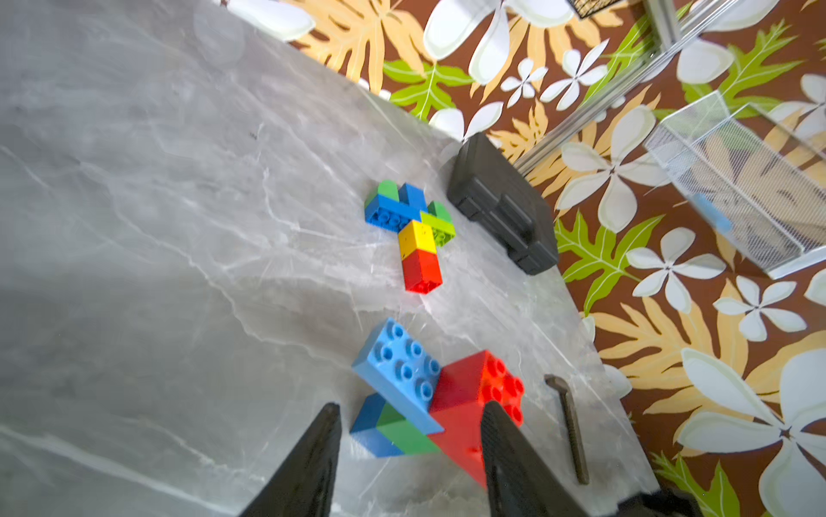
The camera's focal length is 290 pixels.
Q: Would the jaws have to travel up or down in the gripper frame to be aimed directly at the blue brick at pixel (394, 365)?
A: Down.
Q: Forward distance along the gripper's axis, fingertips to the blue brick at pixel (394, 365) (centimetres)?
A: Approx. 6.1 cm.
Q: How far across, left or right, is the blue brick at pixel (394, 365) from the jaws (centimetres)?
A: Left: 1.0 cm.
